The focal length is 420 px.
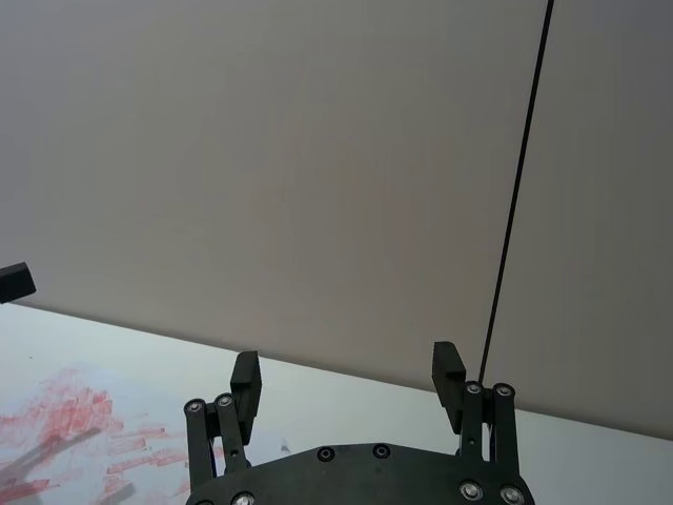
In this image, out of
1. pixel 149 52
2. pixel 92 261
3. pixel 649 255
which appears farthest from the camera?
pixel 92 261

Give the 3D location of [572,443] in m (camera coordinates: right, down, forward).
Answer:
(0.218, 0.175, 0.378)

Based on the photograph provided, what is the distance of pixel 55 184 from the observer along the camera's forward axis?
1.750 feet

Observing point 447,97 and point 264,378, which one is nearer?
point 447,97

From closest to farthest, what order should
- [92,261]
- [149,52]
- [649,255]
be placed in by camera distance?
[649,255]
[149,52]
[92,261]

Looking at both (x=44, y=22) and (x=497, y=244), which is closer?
(x=497, y=244)

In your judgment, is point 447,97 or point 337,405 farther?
point 337,405

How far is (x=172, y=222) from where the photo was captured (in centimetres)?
49.1

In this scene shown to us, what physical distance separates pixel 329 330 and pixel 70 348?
315mm

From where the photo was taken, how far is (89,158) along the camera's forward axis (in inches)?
19.54

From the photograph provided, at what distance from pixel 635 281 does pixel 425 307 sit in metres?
0.179

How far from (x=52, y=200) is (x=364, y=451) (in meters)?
0.601

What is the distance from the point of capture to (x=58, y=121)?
19.39 inches

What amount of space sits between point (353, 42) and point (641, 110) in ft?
0.734

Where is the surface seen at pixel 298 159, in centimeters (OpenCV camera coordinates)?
(-3.7, -9.1, 40.4)

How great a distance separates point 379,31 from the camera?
335 millimetres

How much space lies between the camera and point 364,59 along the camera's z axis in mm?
348

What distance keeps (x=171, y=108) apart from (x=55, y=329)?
33.0cm

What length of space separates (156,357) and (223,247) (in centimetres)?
15.5

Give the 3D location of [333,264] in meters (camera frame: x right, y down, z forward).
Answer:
(-0.002, 0.012, 0.436)

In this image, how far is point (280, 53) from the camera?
1.215 feet

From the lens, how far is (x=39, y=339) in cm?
51.1

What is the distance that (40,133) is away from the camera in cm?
50.9
